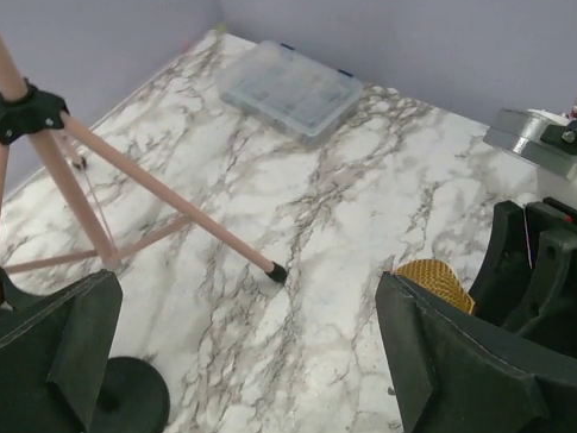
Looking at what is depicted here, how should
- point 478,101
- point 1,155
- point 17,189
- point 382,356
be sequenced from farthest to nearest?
point 478,101 > point 17,189 > point 382,356 > point 1,155

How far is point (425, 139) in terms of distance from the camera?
2.348 ft

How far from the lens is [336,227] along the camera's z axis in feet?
2.014

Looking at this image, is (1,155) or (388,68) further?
(388,68)

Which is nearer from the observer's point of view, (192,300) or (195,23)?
(192,300)

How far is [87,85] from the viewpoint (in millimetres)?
704

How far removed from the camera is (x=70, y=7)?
625 mm

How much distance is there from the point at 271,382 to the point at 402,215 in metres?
0.280

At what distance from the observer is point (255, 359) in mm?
505

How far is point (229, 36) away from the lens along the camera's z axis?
88.6 centimetres

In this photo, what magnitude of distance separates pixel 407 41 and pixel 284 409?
580 millimetres

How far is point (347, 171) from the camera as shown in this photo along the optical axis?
0.674 metres

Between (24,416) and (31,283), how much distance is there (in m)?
0.543

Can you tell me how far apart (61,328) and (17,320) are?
11 mm

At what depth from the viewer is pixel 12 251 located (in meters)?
0.589

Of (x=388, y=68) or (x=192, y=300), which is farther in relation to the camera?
(x=388, y=68)

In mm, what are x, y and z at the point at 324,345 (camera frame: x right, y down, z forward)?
(39, 143, 516)

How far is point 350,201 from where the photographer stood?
0.641m

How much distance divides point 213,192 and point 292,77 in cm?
23.6

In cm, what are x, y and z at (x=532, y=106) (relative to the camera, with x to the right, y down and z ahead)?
(36.3, -16.4, 70.9)

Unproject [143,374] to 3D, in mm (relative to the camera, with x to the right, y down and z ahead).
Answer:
(-152, 166, 479)

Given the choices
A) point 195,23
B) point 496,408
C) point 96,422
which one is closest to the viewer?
point 496,408

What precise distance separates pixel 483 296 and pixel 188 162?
48.9 cm
